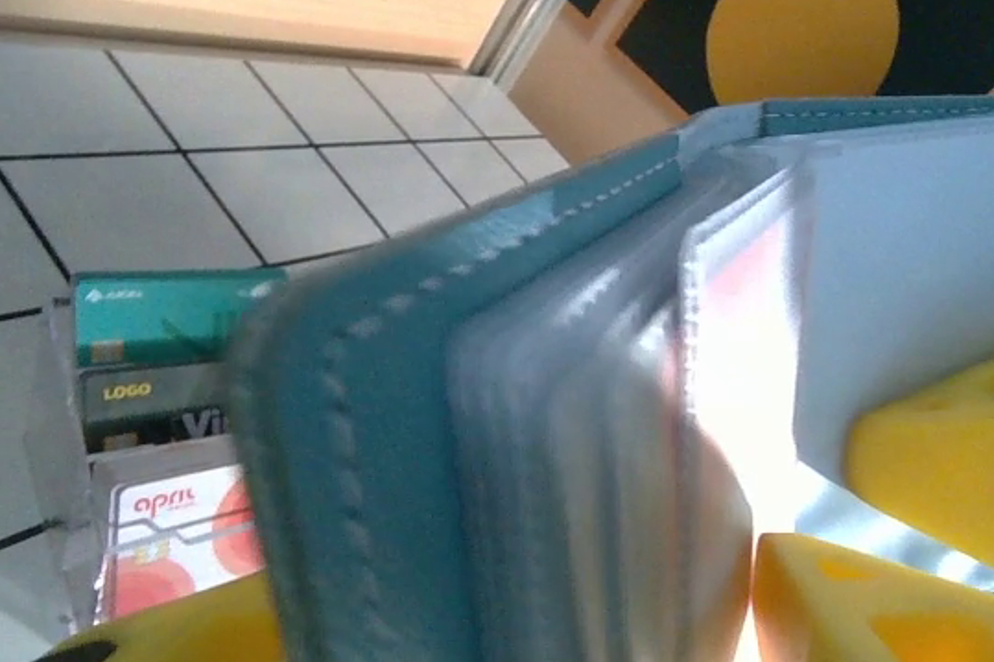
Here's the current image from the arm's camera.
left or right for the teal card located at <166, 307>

Left.

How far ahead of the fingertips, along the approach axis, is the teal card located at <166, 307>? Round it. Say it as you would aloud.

Nineteen centimetres.

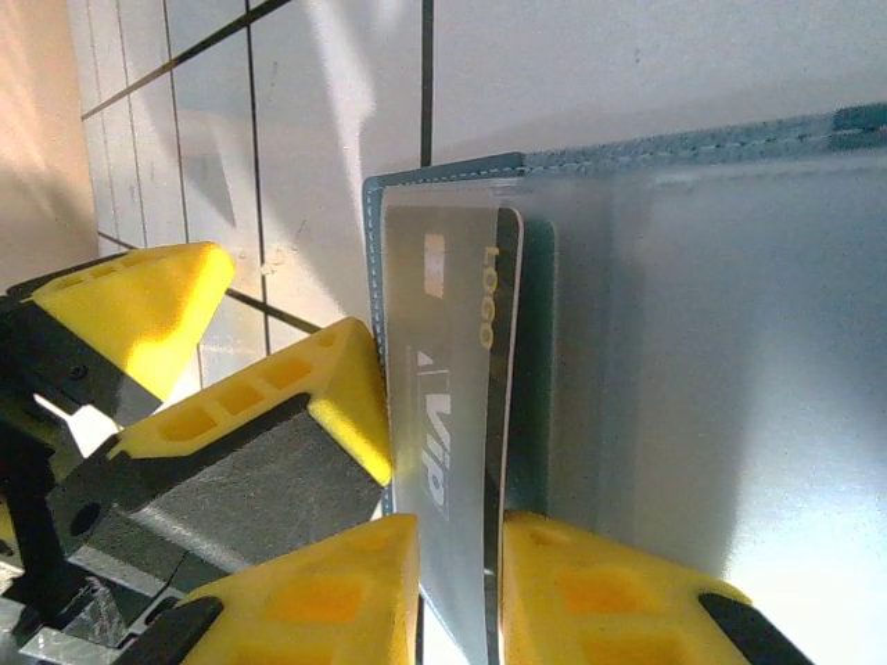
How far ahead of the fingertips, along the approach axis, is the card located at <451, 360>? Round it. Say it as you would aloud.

Two centimetres.

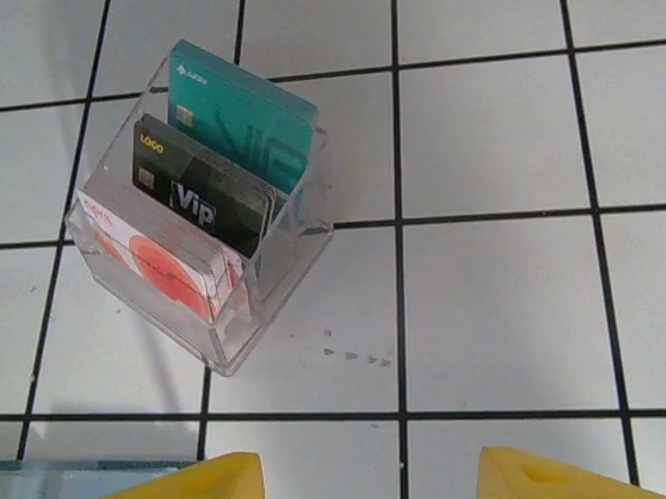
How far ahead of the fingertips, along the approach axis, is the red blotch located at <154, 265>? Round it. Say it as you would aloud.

Seventeen centimetres.

